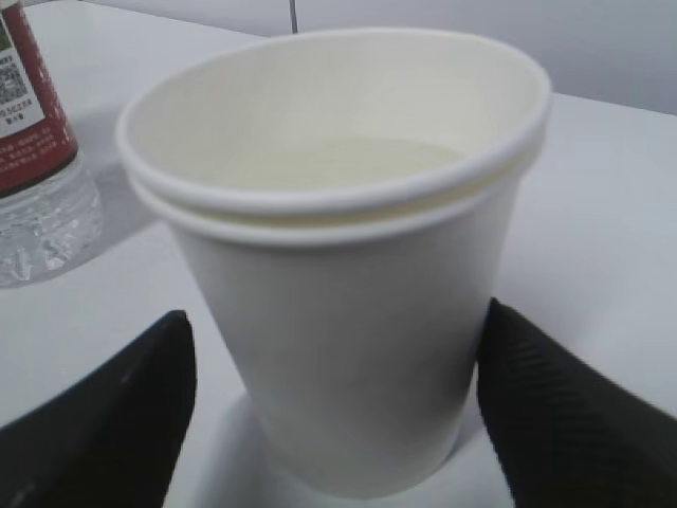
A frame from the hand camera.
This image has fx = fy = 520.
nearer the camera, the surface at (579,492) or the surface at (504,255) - The surface at (579,492)
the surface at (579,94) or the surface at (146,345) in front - The surface at (146,345)
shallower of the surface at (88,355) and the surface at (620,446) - The surface at (620,446)
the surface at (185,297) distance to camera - 18 cm
